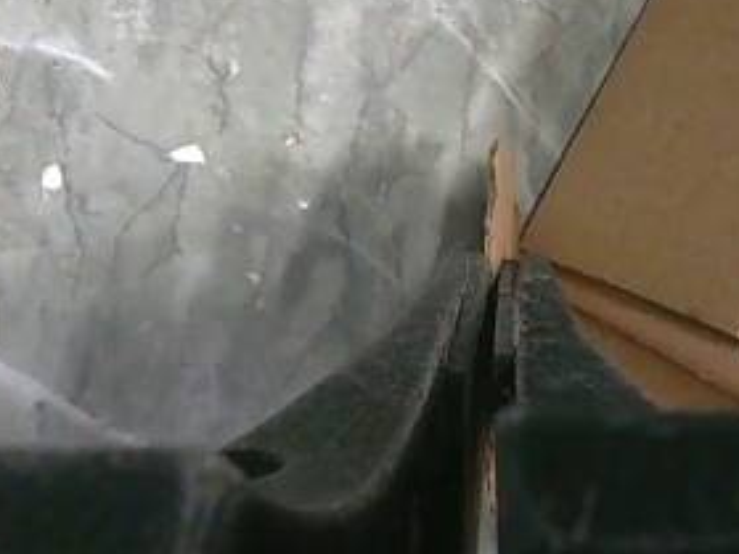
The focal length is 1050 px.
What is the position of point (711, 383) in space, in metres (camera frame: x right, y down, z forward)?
(0.052, 0.016, 0.157)

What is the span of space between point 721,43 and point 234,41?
0.073 meters

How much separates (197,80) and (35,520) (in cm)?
11.7

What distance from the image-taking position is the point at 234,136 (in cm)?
15.1

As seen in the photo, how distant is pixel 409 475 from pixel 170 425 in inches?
3.58

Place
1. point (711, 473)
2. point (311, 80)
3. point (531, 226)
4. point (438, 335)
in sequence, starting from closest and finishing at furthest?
point (711, 473)
point (438, 335)
point (311, 80)
point (531, 226)

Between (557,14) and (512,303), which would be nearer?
(512,303)

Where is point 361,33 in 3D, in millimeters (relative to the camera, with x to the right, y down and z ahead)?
(-1, -36, 154)

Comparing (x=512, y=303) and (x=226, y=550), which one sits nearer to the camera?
(x=226, y=550)

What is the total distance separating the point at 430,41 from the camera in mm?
159

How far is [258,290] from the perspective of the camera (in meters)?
0.160

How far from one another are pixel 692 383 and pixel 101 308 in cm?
8.7

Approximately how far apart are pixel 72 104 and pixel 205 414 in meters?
0.050

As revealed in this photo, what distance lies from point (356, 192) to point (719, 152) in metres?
0.055

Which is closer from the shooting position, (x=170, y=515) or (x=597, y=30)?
(x=170, y=515)

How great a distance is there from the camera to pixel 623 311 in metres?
0.152

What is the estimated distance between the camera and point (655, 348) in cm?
15.7

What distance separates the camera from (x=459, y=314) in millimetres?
116

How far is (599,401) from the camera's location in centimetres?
8.9

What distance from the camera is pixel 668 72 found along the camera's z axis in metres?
0.161

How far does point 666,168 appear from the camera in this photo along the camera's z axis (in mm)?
152

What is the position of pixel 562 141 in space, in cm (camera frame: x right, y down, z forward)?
(3.3, -2.3, 17.5)

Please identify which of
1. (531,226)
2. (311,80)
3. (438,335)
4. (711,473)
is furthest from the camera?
(531,226)
